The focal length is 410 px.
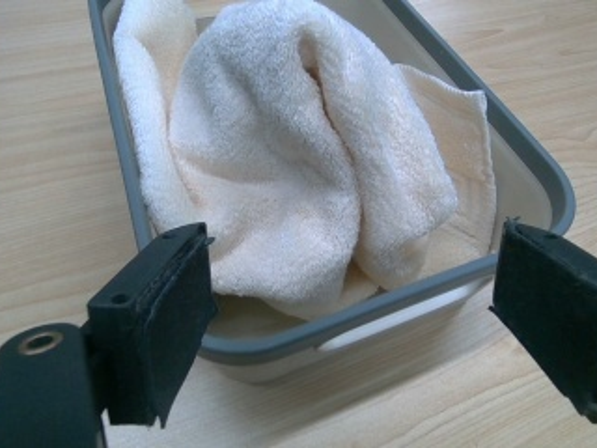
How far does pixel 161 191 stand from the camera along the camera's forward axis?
17.6 cm

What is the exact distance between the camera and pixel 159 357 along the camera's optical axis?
7.2 centimetres

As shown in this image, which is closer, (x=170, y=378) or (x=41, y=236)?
(x=170, y=378)

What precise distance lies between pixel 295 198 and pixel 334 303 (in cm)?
5.3

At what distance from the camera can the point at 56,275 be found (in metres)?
0.240

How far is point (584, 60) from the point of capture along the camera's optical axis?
15.73 inches

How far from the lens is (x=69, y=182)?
0.907 feet

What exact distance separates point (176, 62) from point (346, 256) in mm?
182

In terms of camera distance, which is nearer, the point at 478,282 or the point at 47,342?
the point at 47,342

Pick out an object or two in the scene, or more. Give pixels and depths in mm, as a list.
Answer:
- crumpled cream-white terry towel [290,140]: 168 mm
- grey rectangular plastic tub [527,159]: 203 mm

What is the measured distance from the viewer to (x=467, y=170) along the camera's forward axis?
0.231 metres

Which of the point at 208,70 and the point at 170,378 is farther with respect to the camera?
the point at 208,70

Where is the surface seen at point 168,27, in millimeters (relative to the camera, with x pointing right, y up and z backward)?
(-83, 126, -260)

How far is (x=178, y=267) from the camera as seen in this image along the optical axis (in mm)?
81

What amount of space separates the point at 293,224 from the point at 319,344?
0.055m

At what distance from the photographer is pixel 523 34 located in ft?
1.371

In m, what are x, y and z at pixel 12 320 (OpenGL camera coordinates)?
(-0.157, -0.053, -0.224)

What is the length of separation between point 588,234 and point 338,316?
0.236 metres
